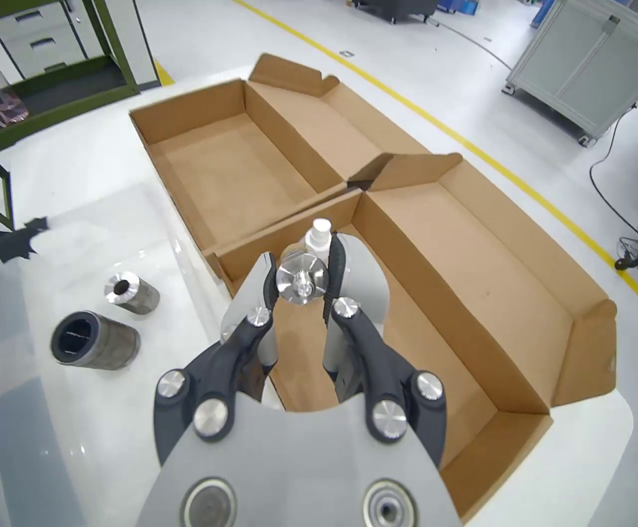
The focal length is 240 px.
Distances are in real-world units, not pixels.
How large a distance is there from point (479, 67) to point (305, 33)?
1.806m

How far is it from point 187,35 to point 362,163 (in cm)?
273.9

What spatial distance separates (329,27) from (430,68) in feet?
3.781

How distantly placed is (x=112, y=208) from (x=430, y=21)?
4.418 m

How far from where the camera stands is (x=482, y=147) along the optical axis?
5.199ft

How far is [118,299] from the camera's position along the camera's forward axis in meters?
0.252

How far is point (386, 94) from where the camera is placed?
5.846ft

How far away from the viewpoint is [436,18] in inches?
118.12

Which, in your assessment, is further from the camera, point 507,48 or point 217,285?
point 507,48

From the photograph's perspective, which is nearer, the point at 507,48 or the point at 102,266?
the point at 102,266

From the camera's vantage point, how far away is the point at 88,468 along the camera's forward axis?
0.219m

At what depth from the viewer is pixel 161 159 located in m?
0.413

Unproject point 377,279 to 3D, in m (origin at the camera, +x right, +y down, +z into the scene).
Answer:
(0.028, 0.011, 0.103)

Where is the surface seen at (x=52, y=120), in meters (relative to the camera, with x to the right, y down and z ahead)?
(-0.826, -0.432, 0.695)

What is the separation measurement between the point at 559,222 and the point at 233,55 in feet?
8.620

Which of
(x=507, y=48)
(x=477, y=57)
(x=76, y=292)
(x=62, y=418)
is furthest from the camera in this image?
(x=507, y=48)

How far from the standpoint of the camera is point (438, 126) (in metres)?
1.642

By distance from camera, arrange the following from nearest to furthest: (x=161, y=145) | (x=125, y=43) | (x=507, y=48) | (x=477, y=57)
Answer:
(x=161, y=145) → (x=125, y=43) → (x=477, y=57) → (x=507, y=48)

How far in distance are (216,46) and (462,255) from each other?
262.2 centimetres

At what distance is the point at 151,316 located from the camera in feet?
0.966

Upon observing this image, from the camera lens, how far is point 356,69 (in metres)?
1.938

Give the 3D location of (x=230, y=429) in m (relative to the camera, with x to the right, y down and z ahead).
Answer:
(-0.019, 0.042, 0.056)

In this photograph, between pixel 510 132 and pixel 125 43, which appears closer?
pixel 125 43
